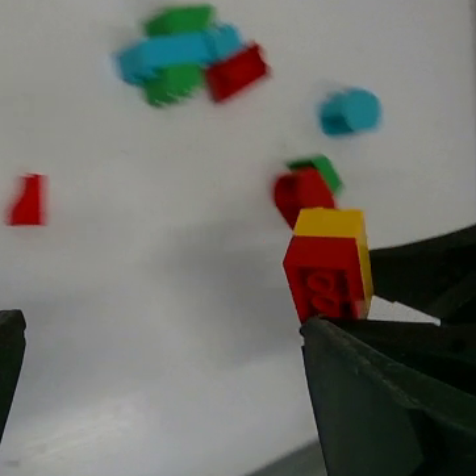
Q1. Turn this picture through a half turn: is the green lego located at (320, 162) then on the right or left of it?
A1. left

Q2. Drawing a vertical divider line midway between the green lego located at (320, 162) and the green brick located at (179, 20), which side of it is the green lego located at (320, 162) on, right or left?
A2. right

